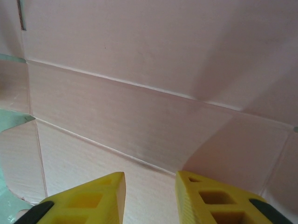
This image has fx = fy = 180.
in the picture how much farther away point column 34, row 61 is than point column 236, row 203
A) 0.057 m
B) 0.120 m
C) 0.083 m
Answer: A) 0.057 m
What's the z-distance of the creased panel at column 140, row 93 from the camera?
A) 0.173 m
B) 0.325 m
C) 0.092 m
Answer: C) 0.092 m
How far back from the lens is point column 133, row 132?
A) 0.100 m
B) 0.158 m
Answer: A) 0.100 m
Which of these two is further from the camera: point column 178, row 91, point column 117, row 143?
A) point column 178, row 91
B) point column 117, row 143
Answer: B) point column 117, row 143
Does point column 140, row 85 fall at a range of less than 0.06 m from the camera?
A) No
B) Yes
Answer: A) No
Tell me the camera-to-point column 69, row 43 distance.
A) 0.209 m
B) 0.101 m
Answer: B) 0.101 m
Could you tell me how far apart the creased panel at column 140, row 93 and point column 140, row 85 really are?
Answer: 0.004 m
